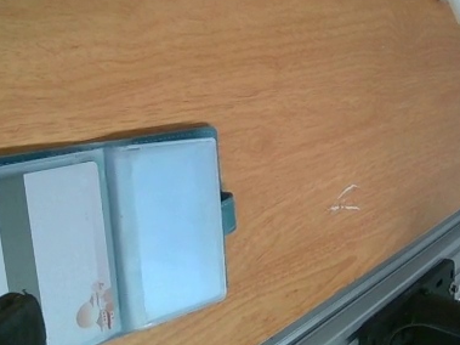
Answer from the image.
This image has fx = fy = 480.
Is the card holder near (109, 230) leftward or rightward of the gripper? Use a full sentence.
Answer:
The side of the gripper that the card holder near (109, 230) is on is the left.
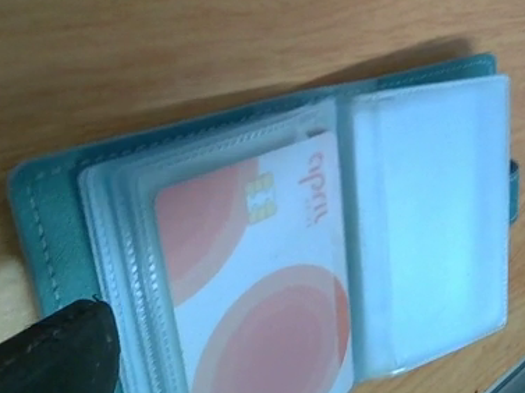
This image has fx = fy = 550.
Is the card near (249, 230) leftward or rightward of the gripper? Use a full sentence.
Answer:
The side of the gripper that the card near (249, 230) is on is the left.
